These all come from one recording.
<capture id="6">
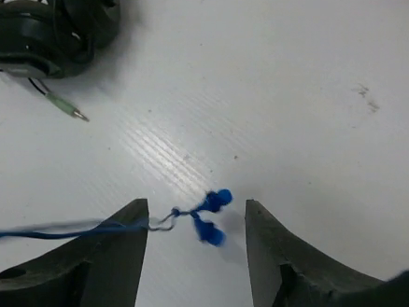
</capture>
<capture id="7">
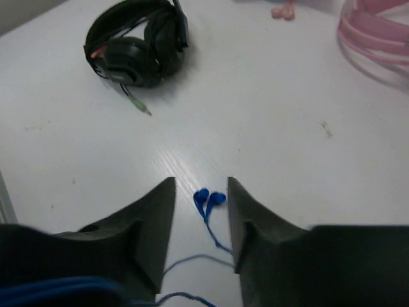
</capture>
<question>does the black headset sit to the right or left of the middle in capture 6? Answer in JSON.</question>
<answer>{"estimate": "left"}</answer>
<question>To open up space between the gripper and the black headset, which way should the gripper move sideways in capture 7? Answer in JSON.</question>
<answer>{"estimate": "right"}</answer>
